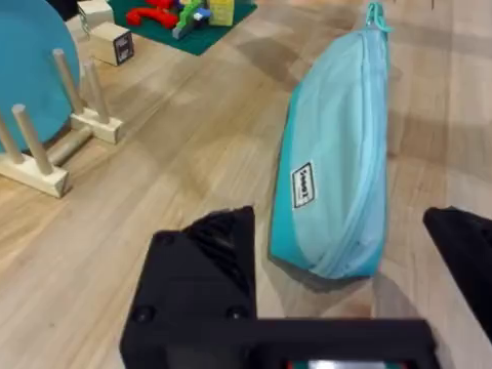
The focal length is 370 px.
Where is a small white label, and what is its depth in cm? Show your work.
Pixel: (303, 193)
Edge pixels: (301, 167), (304, 203)
Apparent span = sqrt((304 - 301)**2 + (203 - 167)**2) = 36 px
True span ~ 2.5 cm
Distance from the camera = focal length * true span / apparent span = 370 * 2.5 / 36 = 25.7 cm
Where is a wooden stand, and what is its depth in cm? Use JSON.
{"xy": [35, 169], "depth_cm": 27.1}
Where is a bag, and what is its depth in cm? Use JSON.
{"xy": [328, 224], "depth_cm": 21.6}
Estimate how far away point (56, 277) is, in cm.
23.8
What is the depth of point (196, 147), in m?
0.329
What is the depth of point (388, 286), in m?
0.260
